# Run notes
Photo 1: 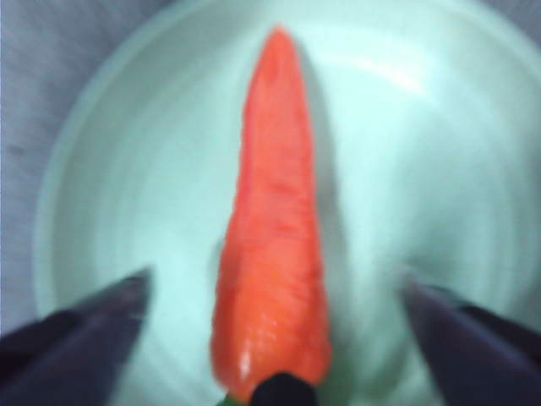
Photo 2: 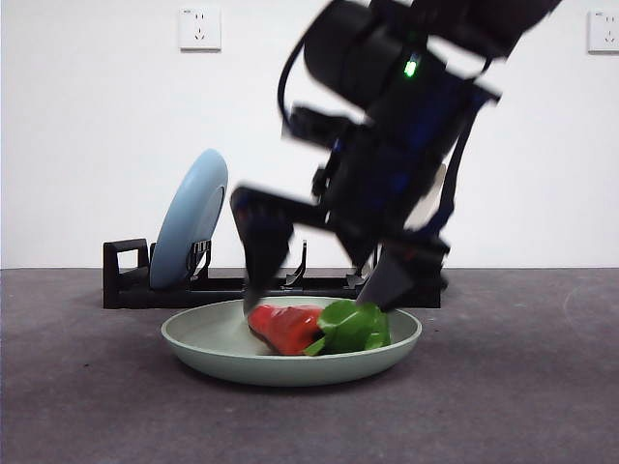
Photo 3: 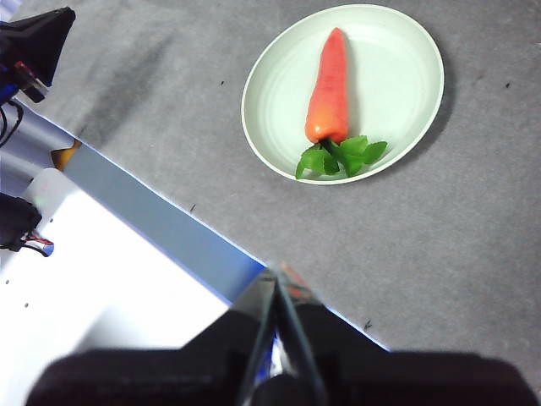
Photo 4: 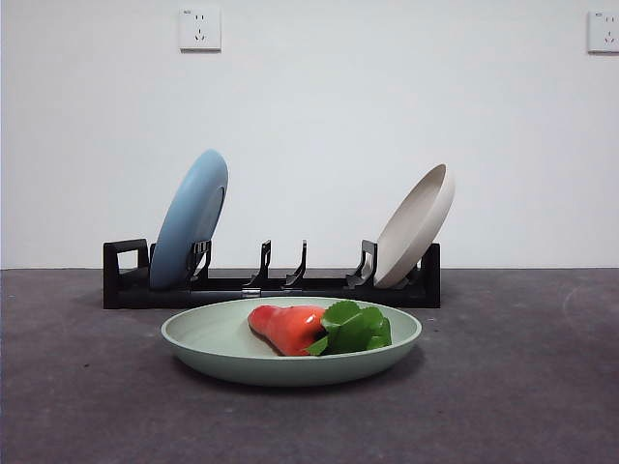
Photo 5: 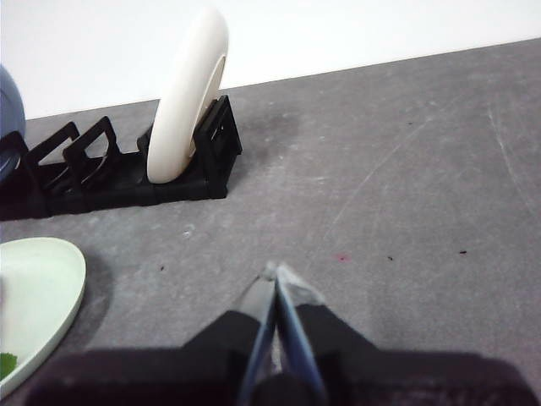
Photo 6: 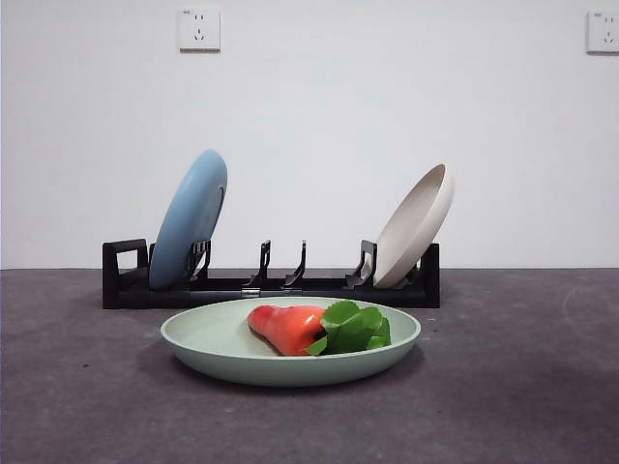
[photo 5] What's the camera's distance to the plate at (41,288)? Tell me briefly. That's 13.6 in.
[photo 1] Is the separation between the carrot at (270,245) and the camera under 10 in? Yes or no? Yes.
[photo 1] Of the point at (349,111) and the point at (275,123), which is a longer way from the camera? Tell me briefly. My answer is the point at (349,111).
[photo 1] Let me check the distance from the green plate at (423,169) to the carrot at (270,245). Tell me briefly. Approximately 2.8 in.
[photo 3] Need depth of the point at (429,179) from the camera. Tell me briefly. 13.6 in or so.
